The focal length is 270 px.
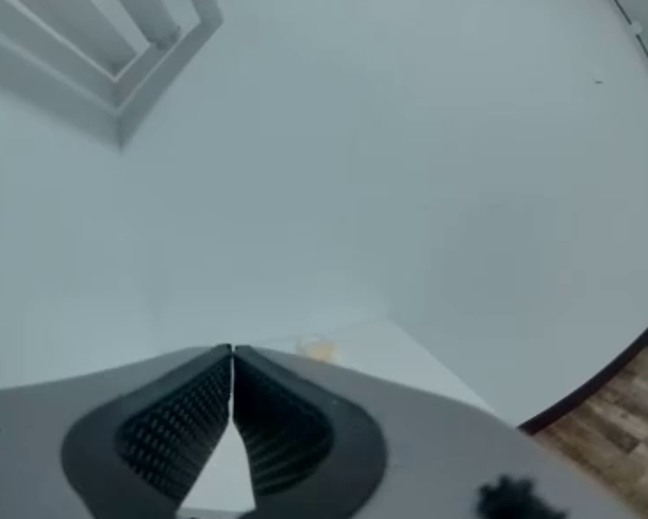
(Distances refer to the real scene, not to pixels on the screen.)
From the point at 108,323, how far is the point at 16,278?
12.63 inches

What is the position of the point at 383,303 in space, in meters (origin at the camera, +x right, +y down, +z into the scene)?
(0.189, 0.140, 0.893)

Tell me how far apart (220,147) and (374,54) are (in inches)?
26.13

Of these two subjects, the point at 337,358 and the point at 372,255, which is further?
the point at 372,255

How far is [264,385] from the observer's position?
0.089 m

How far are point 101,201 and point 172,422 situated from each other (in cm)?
88.4

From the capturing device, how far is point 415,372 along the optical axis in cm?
59.7

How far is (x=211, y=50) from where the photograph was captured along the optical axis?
29.85 inches

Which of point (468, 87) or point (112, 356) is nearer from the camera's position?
point (112, 356)

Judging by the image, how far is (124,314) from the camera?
0.692 meters

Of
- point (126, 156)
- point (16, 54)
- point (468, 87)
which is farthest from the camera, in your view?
point (468, 87)

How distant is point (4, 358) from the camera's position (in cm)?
27.2

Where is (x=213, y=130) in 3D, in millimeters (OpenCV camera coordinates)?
(-360, -442, 786)

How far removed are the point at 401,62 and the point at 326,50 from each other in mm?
276

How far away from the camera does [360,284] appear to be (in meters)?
0.880

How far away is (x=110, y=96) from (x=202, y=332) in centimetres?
99.1

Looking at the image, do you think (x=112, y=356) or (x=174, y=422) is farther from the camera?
(x=112, y=356)

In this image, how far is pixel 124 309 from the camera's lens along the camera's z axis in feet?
2.280

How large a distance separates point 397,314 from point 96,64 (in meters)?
1.424

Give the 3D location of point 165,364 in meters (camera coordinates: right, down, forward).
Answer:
(-0.051, 0.038, 0.079)

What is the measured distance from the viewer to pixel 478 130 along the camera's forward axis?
897 millimetres

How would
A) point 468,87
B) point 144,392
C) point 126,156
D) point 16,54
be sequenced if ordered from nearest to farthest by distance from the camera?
point 144,392, point 16,54, point 126,156, point 468,87

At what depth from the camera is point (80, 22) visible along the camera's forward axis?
42.9cm
